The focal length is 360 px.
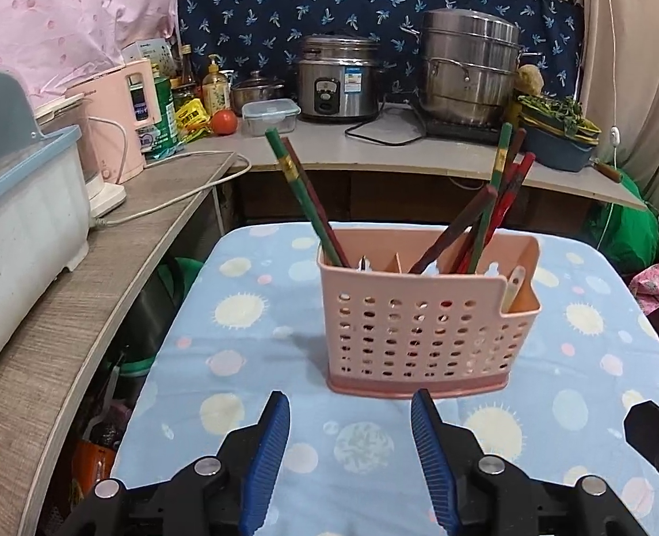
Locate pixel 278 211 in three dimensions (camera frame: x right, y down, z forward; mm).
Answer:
(-133, -151, 917)

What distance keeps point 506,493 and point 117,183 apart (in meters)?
0.732

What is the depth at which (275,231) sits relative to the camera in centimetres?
57.1

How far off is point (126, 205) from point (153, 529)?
604mm

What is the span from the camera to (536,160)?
0.802m

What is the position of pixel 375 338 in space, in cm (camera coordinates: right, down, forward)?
(3.7, 5.7, 27.9)

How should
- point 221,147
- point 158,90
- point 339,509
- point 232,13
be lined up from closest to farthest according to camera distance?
1. point 339,509
2. point 158,90
3. point 221,147
4. point 232,13

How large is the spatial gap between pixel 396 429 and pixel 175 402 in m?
0.222

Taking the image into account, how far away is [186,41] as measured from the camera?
1.038 m

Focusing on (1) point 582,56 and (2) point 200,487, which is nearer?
(2) point 200,487

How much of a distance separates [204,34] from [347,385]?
1.288 m

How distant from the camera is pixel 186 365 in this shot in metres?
0.357

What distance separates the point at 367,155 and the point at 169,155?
1.618ft

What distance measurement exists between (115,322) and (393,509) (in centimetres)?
33.3

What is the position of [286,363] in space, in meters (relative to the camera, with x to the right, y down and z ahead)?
(-0.046, 0.098, 0.357)

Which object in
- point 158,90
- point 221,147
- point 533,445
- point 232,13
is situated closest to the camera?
point 533,445

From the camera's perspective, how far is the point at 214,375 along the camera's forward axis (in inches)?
13.61

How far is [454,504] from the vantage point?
2.41 inches

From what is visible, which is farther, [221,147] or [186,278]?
[221,147]

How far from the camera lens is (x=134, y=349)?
0.567m

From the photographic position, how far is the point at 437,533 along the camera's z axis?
21.0 centimetres

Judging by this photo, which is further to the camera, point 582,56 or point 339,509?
point 582,56

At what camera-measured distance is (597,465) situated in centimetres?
22.5
